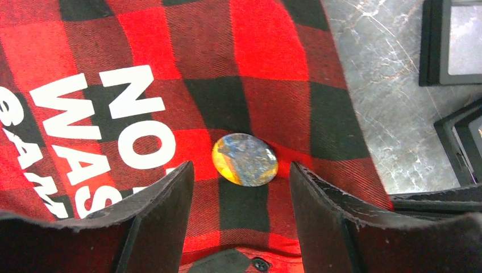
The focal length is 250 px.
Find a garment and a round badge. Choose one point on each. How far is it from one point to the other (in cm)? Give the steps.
Garment: pixel (137, 78), depth ≈ 15.7 cm
Round badge: pixel (245, 161), depth ≈ 15.7 cm
Offset in the image plane ≈ 8.7 cm
Depth offset = 15.7 − 15.7 = 0.0 cm
Total distance = √(offset in the image plane² + depth offset²) = √(8.7² + 0.0²) = 8.7 cm
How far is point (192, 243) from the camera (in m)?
0.173
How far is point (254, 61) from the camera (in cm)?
14.2
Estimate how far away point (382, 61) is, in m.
0.200
